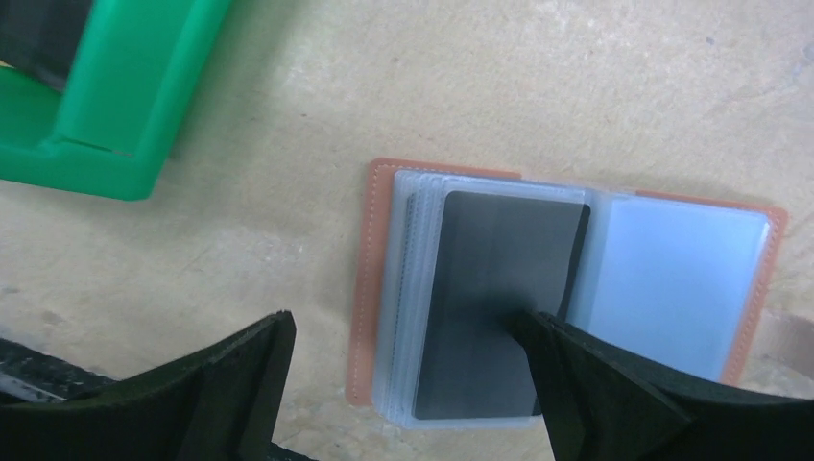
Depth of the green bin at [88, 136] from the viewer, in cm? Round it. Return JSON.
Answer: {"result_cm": 12}
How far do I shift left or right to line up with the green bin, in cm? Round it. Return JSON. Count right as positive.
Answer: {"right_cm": -9}
